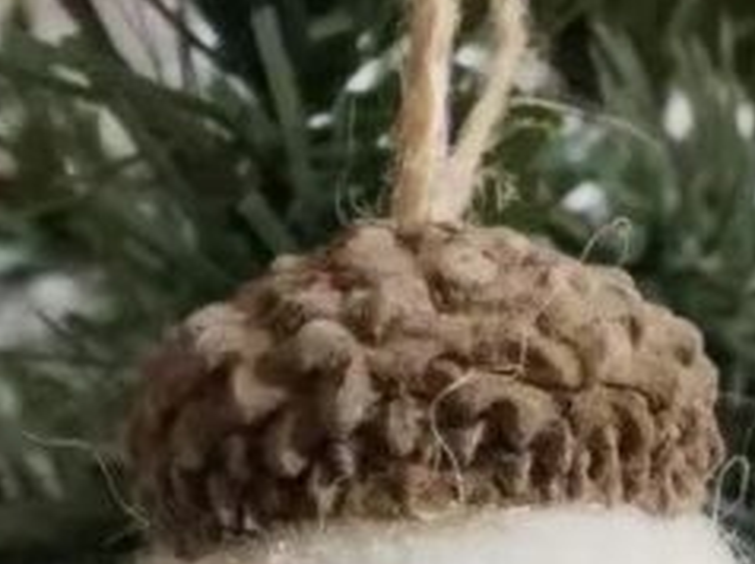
What distance separates the acorn ornament at x=426, y=489 from the camera, in mm? Reply in plain English.
I'd estimate 175 mm.
Let me check the distance from the brown acorn cap at x=423, y=388 to the acorn ornament at x=426, y=489. I need it in mm. Reply in plain English.
They're about 5 mm apart.
Can you tell how far the brown acorn cap at x=423, y=388 is from the camera, in mm? Reply in plain English.
I'd estimate 175 mm.
From end to end, how long is the brown acorn cap at x=423, y=388, in mm? Reply in plain English.
Estimated 26 mm.
